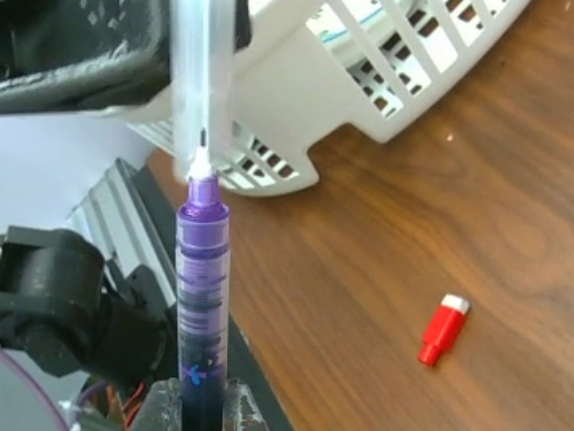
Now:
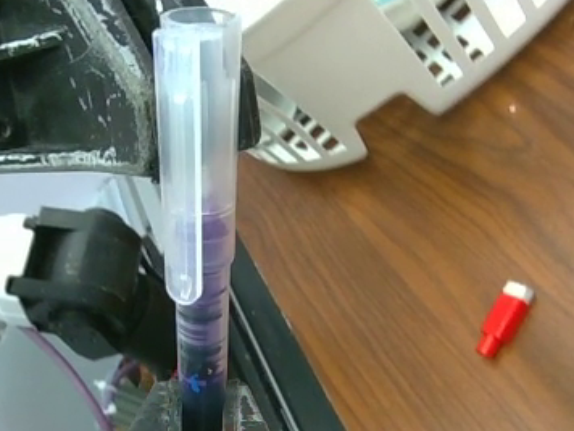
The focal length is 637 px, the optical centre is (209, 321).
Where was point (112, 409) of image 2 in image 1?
[76, 428]
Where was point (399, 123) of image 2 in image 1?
[347, 152]
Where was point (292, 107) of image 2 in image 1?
[250, 137]
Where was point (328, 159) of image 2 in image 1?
[282, 184]
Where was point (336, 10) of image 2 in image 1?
[284, 45]
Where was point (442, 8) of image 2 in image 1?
[384, 49]
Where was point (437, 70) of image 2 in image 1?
[383, 104]
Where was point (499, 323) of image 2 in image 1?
[438, 333]
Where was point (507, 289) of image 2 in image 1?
[445, 302]
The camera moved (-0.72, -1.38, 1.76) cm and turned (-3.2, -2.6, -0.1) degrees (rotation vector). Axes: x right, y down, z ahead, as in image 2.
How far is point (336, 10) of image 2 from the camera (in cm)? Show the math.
Same point in image 1: (284, 45)
Lens distortion: small
Corrected for the turn = (284, 45) rotated by (3.2, 2.6, 0.1) degrees = (316, 0)
Parallax in x = 316 − 336 = -20 px
Pixels from centre = 316 − 209 = 107 px
Depth = (focal length × move right − pixels from centre × move ahead) ÷ parallax = (637 × (-0.72) − 107 × 1.76) ÷ (-20) = (-458.64 − 188.32) ÷ (-20) = -646.96 ÷ (-20) = 32.3 cm
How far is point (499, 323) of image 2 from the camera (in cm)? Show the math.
Same point in image 1: (438, 333)
Lens distortion: small
Corrected for the turn = (438, 333) rotated by (3.2, 2.6, 0.1) degrees = (471, 298)
Parallax in x = 471 − 499 = -28 px
Pixels from centre = 471 − 209 = 262 px
Depth = (focal length × move right − pixels from centre × move ahead) ÷ parallax = (637 × (-0.72) − 262 × 1.76) ÷ (-28) = (-458.64 − 461.12) ÷ (-28) = -919.76 ÷ (-28) = 32.8 cm
